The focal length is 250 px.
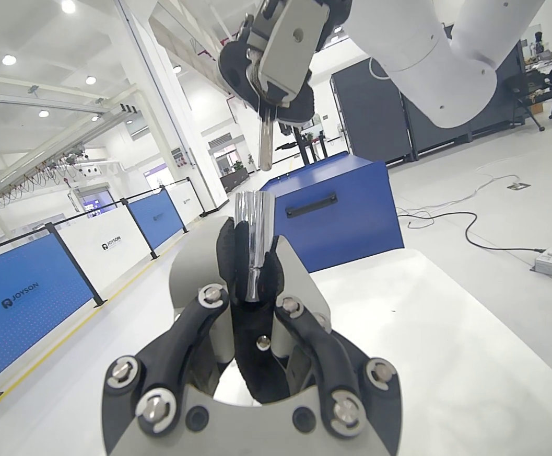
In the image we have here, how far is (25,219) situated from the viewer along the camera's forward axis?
4.295 meters

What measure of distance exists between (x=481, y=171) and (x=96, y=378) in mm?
3853

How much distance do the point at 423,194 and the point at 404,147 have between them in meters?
1.759

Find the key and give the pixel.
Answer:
(264,143)

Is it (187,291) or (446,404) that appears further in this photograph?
(446,404)

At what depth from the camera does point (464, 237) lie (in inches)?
66.63

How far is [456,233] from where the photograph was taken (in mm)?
1767

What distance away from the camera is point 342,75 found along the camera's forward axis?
3.875m

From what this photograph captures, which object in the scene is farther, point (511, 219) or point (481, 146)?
point (481, 146)

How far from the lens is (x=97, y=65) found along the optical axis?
14.763ft

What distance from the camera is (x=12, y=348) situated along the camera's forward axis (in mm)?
1918

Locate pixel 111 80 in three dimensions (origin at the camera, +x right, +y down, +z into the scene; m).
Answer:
(-3.465, -3.141, 5.006)

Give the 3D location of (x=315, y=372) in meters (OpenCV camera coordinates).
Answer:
(0.011, 0.040, 0.068)

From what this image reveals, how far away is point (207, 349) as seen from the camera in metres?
0.076

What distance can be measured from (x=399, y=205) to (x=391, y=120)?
6.555 ft

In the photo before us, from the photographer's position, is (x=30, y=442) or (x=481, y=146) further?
(x=481, y=146)

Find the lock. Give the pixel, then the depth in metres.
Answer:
(253, 223), 0.113 metres

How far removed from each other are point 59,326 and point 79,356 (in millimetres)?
1145

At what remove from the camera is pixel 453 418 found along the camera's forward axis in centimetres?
26.0
